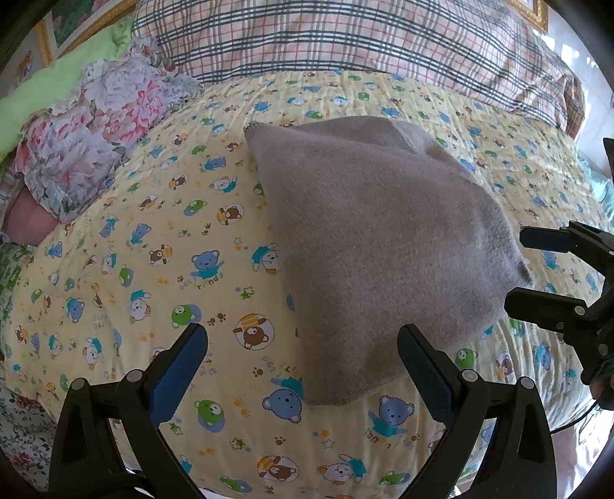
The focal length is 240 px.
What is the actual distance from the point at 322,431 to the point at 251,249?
17.0cm

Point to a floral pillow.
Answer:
(96,141)

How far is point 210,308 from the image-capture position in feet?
0.623

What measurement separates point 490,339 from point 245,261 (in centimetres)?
24.3

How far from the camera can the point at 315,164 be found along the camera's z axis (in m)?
0.196

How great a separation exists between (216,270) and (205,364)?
0.087 m

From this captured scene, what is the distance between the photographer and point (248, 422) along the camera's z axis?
139 mm

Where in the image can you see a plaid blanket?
(345, 38)

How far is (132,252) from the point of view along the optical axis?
22.4cm

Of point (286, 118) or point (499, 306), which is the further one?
point (286, 118)

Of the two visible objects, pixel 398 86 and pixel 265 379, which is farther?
pixel 398 86

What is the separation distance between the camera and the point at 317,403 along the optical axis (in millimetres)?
126

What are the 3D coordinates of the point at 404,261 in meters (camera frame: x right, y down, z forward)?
(0.070, 0.002, 0.152)

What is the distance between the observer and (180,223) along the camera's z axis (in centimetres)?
24.5

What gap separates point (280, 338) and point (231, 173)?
21.7 centimetres

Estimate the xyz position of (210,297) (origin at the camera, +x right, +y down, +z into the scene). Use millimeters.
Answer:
(-81, 34, 195)

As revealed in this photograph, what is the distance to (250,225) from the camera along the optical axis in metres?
0.239

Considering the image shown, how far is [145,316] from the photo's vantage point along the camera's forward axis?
18.0cm
